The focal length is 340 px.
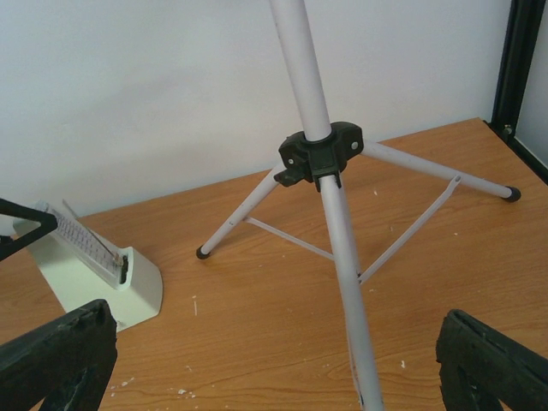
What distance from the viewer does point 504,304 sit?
0.344 m

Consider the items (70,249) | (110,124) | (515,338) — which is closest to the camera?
(515,338)

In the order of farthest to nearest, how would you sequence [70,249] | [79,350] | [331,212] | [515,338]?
1. [70,249]
2. [515,338]
3. [331,212]
4. [79,350]

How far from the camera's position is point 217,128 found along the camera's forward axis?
0.592 m

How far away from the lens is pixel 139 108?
0.563m

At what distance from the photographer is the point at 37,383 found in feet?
0.215

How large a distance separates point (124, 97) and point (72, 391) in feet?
1.824

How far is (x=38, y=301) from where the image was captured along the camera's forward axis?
0.557m

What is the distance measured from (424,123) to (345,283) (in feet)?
1.548

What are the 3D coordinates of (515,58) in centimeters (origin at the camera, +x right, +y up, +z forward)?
(36.3, 21.8, 49.8)

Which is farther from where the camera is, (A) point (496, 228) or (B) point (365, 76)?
(B) point (365, 76)

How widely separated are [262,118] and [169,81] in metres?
0.162

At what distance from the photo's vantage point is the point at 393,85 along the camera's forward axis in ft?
1.790

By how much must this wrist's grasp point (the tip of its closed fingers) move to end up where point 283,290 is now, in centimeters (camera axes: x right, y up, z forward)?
(1.2, -8.0, 33.9)

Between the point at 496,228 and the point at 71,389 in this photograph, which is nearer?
the point at 71,389

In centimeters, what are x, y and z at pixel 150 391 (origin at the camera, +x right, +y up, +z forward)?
(-14.4, -21.9, 38.7)

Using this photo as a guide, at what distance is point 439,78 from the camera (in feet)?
1.771

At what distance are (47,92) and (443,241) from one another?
641 mm

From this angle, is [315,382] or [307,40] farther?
[315,382]

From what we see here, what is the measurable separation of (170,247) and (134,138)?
0.212 m

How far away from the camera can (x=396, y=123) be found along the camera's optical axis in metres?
0.592

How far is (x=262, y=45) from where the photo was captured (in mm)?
500

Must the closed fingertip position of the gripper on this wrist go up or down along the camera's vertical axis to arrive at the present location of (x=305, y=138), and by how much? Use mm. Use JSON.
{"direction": "up", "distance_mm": 80}

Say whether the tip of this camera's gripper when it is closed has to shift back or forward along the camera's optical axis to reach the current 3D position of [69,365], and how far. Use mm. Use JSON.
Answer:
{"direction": "back", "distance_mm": 21}

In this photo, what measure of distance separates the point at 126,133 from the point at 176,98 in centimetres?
12.1

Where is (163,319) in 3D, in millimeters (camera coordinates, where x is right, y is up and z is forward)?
(-150, -159, 456)

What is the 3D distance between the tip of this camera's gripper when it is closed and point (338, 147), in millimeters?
163
